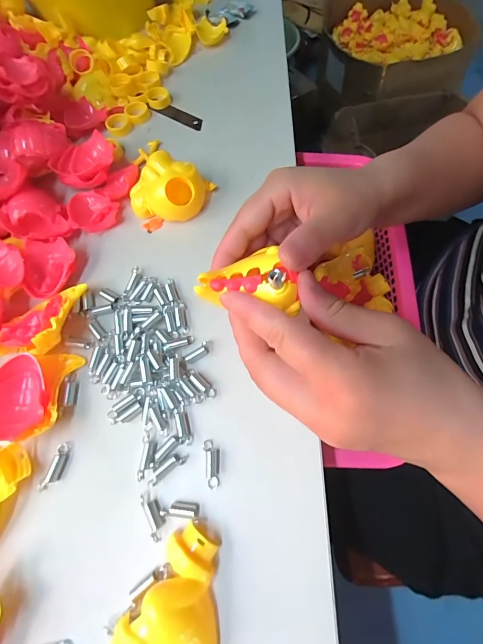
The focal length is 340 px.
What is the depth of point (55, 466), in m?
0.219
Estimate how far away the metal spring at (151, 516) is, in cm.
21.0
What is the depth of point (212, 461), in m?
0.217
